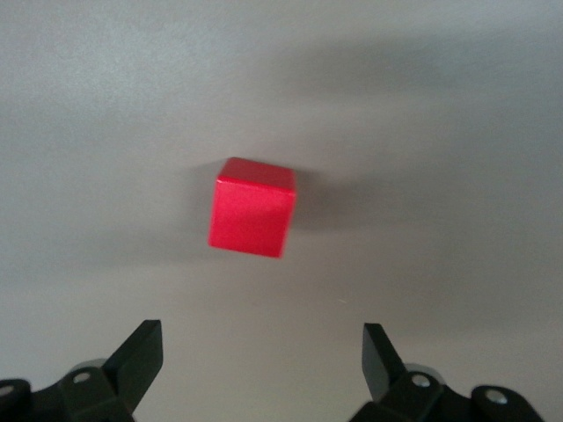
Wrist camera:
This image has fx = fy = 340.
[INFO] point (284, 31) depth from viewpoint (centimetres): 21.8
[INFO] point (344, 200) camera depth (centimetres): 26.4
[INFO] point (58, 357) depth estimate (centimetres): 33.2
